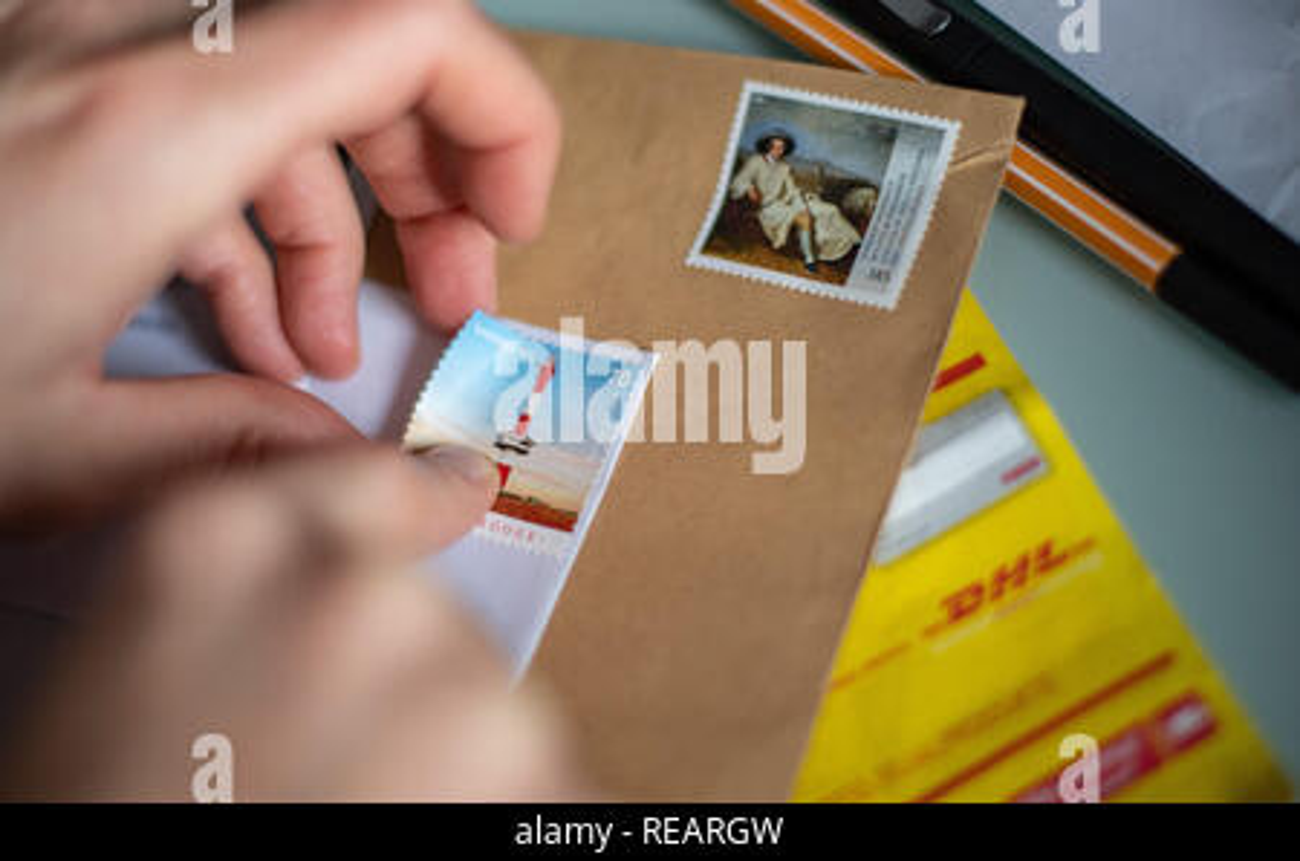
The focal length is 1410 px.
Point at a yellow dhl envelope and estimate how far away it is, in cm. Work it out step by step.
Position in the image: (1015, 625)
Edge pixels: (963, 301), (1102, 798)
Size in the image = sqrt((1102 - 963)^2 + (798 - 301)^2) = 516 px
Actual size: about 8.3 cm
Depth = focal length * actual size / size in the image = 1410 * 8.3 / 516 = 22.7 cm
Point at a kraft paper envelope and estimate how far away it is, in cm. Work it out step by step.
Position in the image: (697, 515)
Edge pixels: (703, 798), (749, 59)
Size in the image = sqrt((749 - 703)^2 + (798 - 59)^2) = 740 px
Actual size: about 12.2 cm
Depth = focal length * actual size / size in the image = 1410 * 12.2 / 740 = 23.2 cm
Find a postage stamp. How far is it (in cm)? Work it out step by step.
Position in the image: (824, 195)
Edge pixels: (706, 221), (946, 169)
Size in the image = sqrt((946 - 706)^2 + (221 - 169)^2) = 246 px
Actual size: about 4.5 cm
Depth = focal length * actual size / size in the image = 1410 * 4.5 / 246 = 25.8 cm
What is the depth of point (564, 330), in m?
0.256
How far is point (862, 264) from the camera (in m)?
0.249
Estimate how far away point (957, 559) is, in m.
0.234
